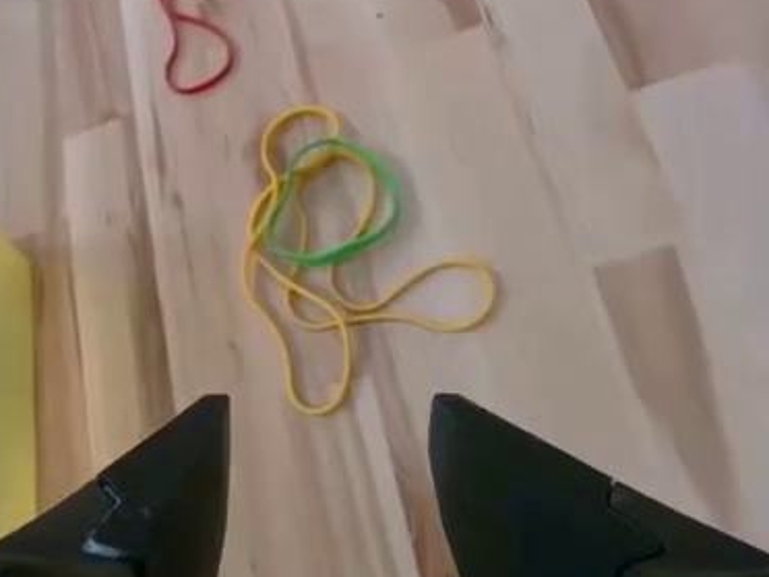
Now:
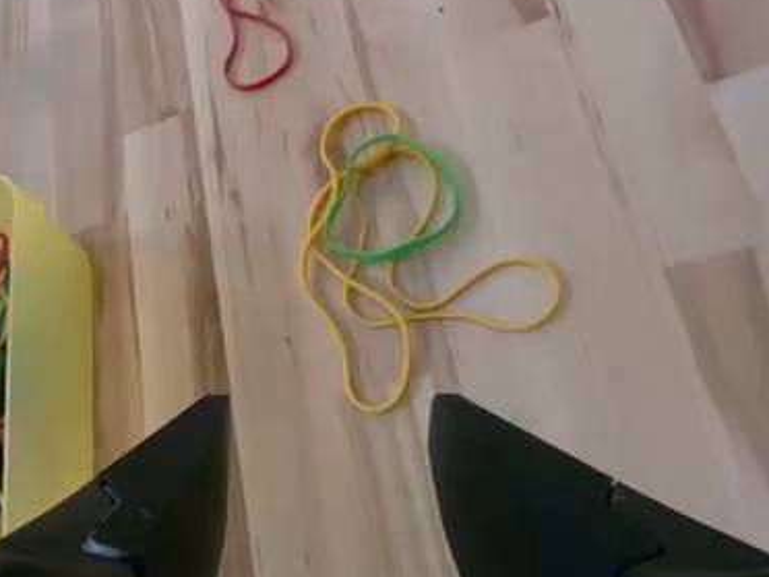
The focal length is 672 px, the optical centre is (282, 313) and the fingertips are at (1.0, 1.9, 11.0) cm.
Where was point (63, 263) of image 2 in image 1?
[1, 269]
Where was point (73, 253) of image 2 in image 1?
[12, 259]
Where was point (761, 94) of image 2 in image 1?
[681, 102]
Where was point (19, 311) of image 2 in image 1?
out of view
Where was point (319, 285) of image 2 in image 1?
[261, 289]
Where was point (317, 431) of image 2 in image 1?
[260, 435]
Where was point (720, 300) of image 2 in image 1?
[644, 299]
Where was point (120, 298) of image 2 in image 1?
[61, 306]
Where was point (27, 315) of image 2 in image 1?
out of view
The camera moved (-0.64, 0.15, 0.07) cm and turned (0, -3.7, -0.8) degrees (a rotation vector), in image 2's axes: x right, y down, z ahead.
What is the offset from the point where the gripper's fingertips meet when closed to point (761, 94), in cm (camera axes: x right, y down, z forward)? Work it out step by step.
In image 1: (681, 102)
Lens distortion: small, but the parallax is too slight for a reliable depth
Depth ≈ 25.6 cm
Right of the camera ≈ 18.5 cm
Down from the camera ≈ -8.5 cm
From the fingertips = (right, down, depth) - fingertips = (18.5, -8.5, 25.6) - (1.0, 1.9, 11.0) = (17.5, -10.4, 14.6) cm
Between the fingers? no
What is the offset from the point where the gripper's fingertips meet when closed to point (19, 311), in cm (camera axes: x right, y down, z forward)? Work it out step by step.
In image 1: out of view, so can't triangulate
Depth ≈ 27.6 cm
Right of the camera = (x - centre x) · depth / focal length = (19 - 282) · 27.6 / 672 = -10.8 cm
Down from the camera = (y - centre y) · depth / focal length = (311 - 313) · 27.6 / 672 = -0.1 cm
From the fingertips = (right, down, depth) - fingertips = (-10.8, -0.1, 27.6) - (1.0, 1.9, 11.0) = (-11.8, -2.0, 16.6) cm
Between the fingers? no
